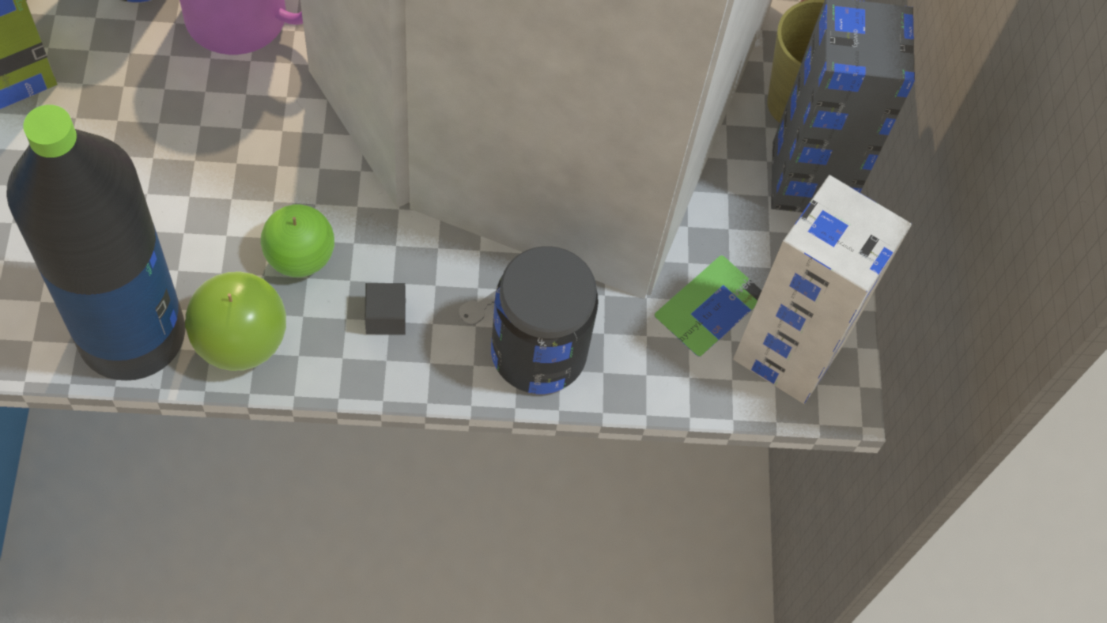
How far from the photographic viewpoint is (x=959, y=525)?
215.8cm

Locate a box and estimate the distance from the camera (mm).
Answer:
(819, 287), 1139 mm

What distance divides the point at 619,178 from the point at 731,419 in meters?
0.236

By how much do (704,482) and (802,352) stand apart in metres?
0.954

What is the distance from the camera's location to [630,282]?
1.310 meters

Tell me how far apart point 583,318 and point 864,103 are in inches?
10.96

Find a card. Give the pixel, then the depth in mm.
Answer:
[709, 305], 1326 mm

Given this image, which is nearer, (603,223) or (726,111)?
(603,223)

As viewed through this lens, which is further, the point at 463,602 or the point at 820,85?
the point at 463,602

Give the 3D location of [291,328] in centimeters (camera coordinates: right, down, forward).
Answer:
(-21.6, 1.4, 129.0)

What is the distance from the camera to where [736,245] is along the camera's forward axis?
53.33 inches

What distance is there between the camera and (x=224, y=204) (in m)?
1.337

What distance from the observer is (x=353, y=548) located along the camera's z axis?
2.083 metres

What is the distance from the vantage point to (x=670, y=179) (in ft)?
3.780

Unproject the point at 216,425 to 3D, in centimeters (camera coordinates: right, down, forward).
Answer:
(-46.3, 15.7, 214.5)

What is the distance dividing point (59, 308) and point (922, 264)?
2.580 ft

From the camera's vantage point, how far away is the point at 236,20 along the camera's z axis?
4.464 ft

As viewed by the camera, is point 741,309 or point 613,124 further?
point 741,309

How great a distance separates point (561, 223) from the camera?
1.269 m
